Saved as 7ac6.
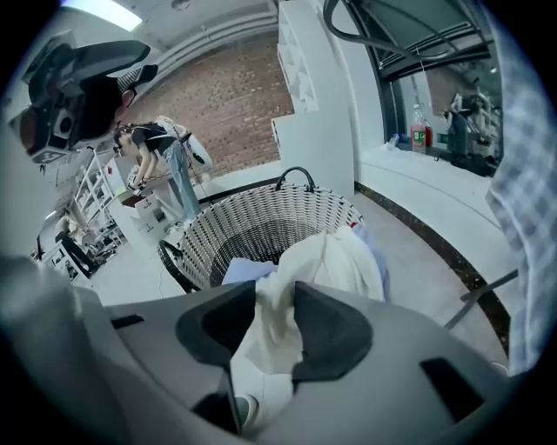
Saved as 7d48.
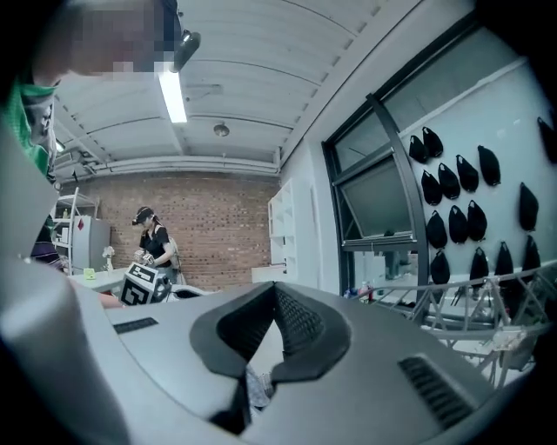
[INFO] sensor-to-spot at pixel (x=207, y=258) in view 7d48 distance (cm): 204.3
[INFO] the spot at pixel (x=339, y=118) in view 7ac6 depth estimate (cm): 81.6
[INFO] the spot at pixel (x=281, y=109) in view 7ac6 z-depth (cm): 164.0
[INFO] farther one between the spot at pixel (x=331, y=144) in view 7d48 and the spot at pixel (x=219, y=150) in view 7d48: spot at pixel (x=219, y=150) in view 7d48
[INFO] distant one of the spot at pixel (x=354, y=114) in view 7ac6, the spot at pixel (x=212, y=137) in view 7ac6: spot at pixel (x=212, y=137) in view 7ac6
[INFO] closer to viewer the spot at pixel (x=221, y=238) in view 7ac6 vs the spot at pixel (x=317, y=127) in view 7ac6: spot at pixel (x=221, y=238) in view 7ac6
